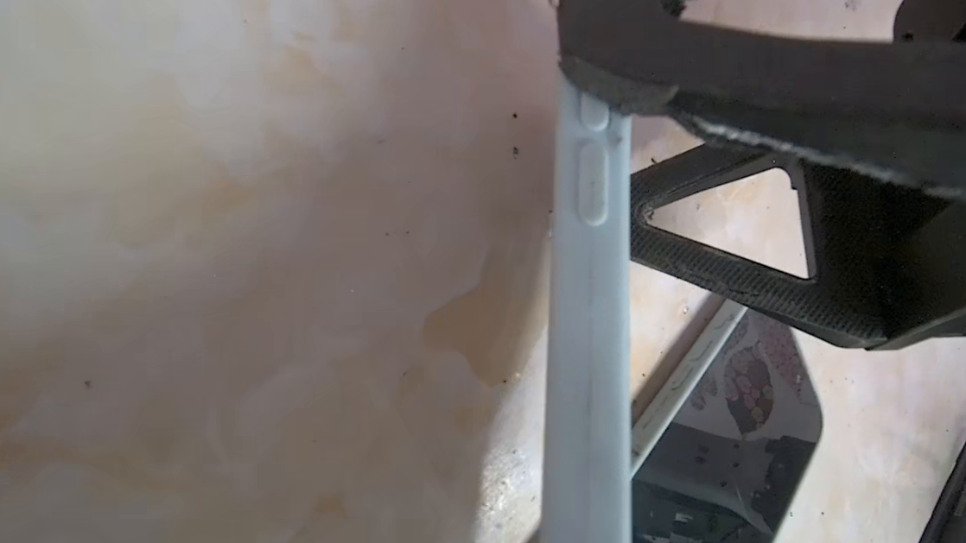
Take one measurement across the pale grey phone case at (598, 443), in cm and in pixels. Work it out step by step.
Real size ≈ 1.0 cm
Edge pixels: (544, 443), (630, 443)
Apparent size = 630 − 544 = 86 px
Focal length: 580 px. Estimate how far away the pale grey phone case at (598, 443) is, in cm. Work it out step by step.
Distance = focal length × real size / apparent size = 580 × 1.0 / 86 = 6.7 cm
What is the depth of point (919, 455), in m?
0.349
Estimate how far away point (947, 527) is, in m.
0.361
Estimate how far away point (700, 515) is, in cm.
18.2
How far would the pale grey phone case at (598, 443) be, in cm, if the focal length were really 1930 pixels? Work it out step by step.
Distance = focal length × real size / apparent size = 1930 × 1.0 / 86 = 22.4 cm
